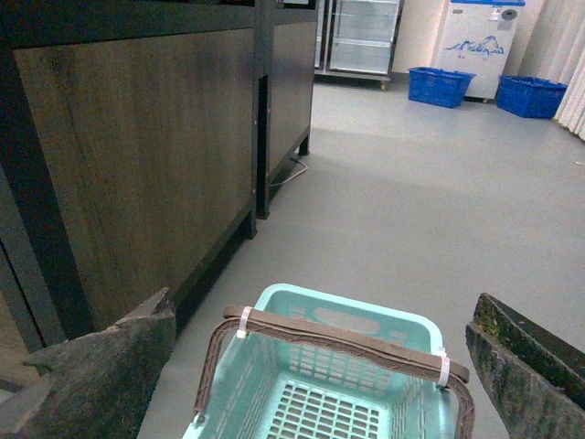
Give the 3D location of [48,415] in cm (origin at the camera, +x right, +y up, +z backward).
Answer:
(-4.0, -3.1, -6.0)

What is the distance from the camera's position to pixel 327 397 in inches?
25.44

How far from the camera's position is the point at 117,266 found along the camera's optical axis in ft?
1.59

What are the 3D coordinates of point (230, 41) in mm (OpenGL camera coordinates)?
(-123, 367, -728)

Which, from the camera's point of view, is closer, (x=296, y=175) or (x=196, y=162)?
(x=196, y=162)

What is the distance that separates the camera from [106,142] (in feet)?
1.40

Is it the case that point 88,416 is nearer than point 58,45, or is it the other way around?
point 88,416

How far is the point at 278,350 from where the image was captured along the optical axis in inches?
25.17

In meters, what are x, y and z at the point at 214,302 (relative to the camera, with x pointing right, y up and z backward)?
(-0.182, -0.182, -0.855)

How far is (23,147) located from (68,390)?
13.45 inches

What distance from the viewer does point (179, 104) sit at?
22.76 inches

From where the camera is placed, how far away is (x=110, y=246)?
1.520 ft

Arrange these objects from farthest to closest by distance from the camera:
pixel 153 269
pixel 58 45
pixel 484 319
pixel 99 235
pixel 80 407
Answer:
1. pixel 153 269
2. pixel 99 235
3. pixel 58 45
4. pixel 484 319
5. pixel 80 407

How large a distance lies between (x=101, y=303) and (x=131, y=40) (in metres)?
0.33

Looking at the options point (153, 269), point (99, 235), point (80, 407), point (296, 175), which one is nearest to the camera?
point (80, 407)

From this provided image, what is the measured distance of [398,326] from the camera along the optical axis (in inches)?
22.76

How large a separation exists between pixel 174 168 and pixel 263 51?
19.35 inches

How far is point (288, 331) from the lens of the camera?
387mm

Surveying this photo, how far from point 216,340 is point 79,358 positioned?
0.35 meters

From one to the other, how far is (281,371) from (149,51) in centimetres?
55.4

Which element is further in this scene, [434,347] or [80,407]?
[434,347]

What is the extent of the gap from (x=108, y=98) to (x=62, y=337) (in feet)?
0.92

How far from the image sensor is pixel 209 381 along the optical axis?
40.1cm
